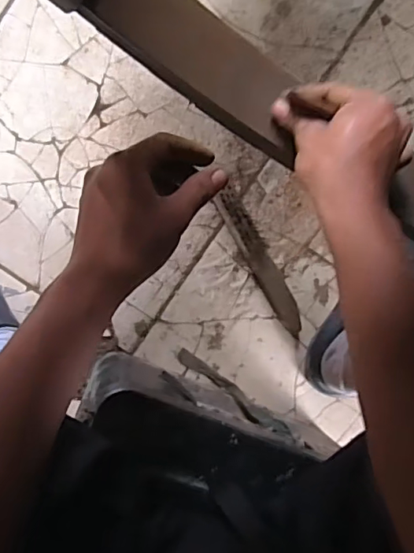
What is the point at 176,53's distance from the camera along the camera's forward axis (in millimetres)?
457

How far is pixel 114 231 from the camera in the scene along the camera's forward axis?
0.331 meters

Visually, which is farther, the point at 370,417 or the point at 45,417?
the point at 370,417

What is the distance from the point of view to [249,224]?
74.5 cm

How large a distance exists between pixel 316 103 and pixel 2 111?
436 mm

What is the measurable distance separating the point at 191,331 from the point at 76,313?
45.1 cm

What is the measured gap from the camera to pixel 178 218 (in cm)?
35.9

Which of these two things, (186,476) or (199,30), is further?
(186,476)

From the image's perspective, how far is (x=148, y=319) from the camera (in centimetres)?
73.9

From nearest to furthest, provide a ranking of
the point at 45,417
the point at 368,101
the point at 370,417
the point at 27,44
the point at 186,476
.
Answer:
the point at 45,417
the point at 370,417
the point at 368,101
the point at 186,476
the point at 27,44

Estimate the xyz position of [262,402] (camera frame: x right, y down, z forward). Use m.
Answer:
(0.074, 0.183, 0.783)

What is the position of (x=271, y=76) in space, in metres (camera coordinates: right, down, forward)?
(0.052, -0.175, 0.483)

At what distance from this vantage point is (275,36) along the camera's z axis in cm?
74.8

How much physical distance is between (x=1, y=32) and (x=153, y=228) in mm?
499

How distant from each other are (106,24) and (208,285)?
0.408 m

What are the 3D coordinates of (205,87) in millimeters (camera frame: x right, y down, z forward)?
(-5, -166, 476)

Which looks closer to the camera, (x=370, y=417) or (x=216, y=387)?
(x=370, y=417)

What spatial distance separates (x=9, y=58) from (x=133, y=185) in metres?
0.468

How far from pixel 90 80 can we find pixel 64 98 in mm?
43

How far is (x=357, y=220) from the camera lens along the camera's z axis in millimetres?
395

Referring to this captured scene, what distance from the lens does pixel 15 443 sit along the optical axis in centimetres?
28.4

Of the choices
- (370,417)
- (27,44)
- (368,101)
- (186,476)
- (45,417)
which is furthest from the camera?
(27,44)

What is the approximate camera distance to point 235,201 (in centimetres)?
73.9
